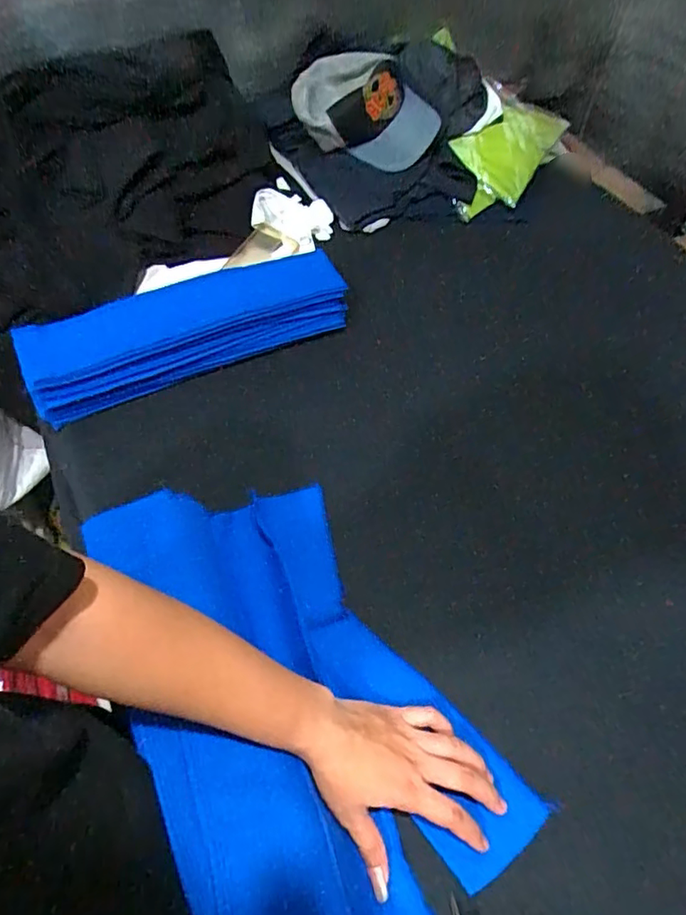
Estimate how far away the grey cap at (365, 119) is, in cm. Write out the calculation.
Edges: (319, 57), (409, 167)
Real size ≈ 24.4 cm
Size in the image = √((409 - 319)² + (167 - 57)²) = 142 px
Focal length ≈ 540 px
Distance from the camera = focal length · real size / size in the image = 540 · 24.4 / 142 = 92.8 cm
